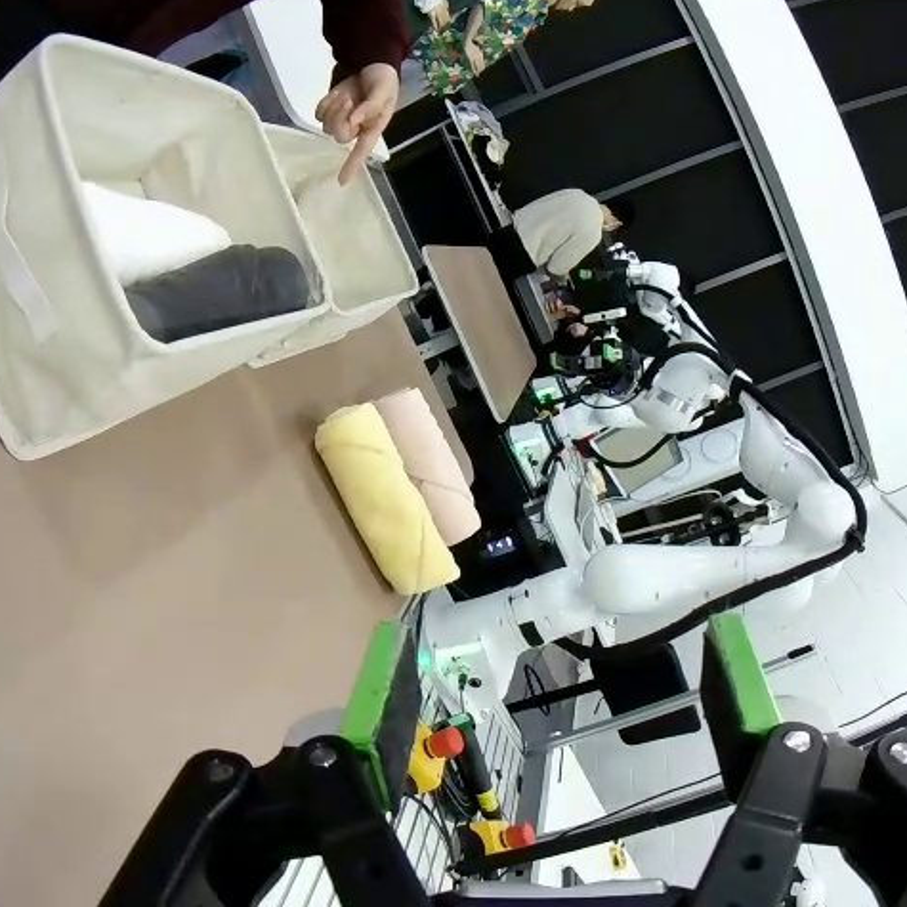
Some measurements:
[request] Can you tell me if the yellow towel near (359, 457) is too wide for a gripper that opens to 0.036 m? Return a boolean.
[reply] True
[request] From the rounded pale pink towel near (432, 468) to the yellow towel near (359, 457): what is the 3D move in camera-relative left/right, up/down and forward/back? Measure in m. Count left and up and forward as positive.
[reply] 0.046, 0.014, -0.176
